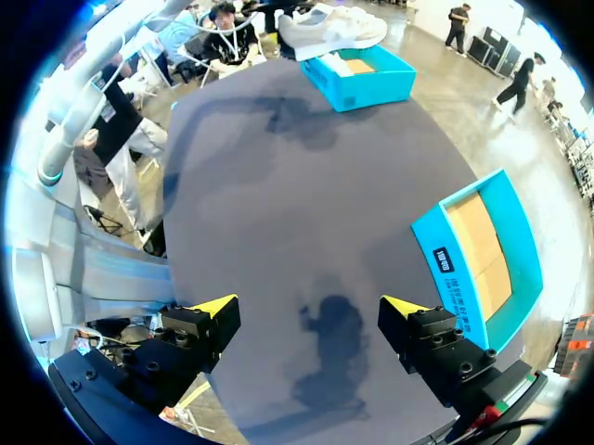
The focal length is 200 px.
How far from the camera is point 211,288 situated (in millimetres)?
427

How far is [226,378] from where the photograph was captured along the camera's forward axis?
14.08 inches

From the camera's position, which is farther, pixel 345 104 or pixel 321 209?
pixel 345 104

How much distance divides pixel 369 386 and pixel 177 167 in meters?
0.87

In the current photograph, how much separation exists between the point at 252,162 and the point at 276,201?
14.8 cm

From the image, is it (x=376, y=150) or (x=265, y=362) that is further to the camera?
(x=376, y=150)

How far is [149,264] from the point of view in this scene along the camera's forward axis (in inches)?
24.67

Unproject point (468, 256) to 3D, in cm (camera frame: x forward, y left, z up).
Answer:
(38.4, -41.3, -7.4)

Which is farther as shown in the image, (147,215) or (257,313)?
(147,215)

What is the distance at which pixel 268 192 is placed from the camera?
1.585 feet

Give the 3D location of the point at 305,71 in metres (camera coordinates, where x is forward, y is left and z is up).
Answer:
(0.598, 0.017, 0.626)

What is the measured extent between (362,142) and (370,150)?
36 millimetres

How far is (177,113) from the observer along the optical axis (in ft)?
2.15

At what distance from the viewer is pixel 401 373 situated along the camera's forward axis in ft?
1.09

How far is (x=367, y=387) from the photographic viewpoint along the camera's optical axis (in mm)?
332

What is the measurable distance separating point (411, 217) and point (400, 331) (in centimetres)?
41.1

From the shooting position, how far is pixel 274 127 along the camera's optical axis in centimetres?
54.6
